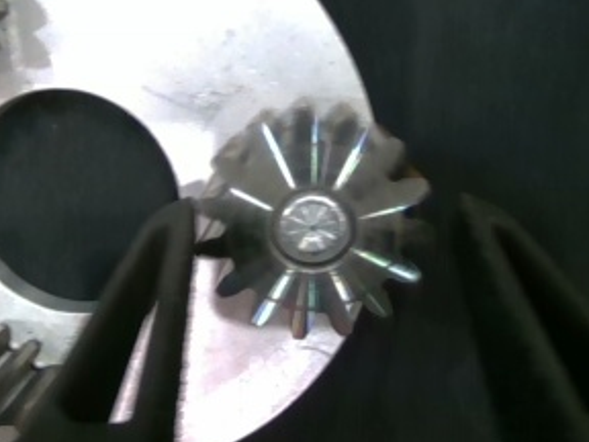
The range from the camera to the point at <80, 9> is 136 mm.
Judging by eye, the point at <545, 177> is 148 mm from the camera.
The direct distance between the point at <297, 406> and the point at <275, 436> works out to 10 mm.
In camera coordinates, the point at <31, 105> has a depth of 147 mm.
Measured from the camera, the point at <297, 406> is 163 mm away.
